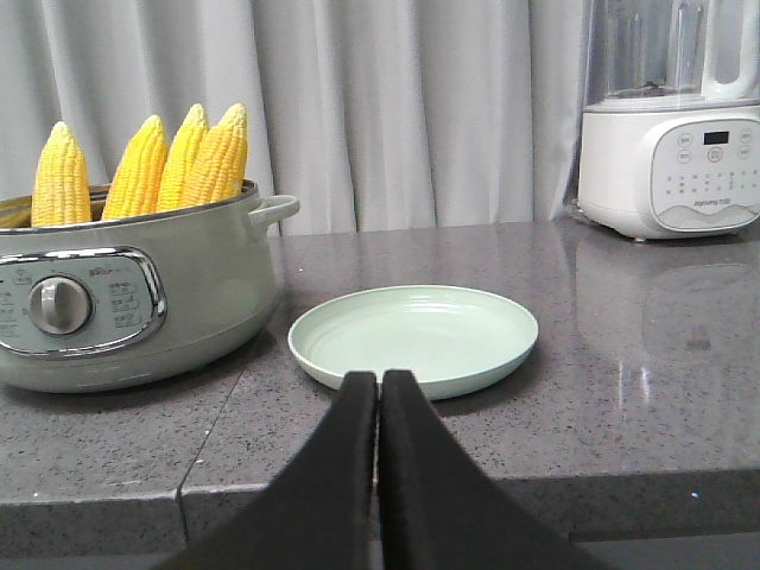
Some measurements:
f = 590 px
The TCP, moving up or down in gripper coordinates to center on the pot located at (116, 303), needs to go 96 mm down.
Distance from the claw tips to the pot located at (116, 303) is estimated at 335 mm.
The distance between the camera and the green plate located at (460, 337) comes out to 488 mm.
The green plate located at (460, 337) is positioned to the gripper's right.
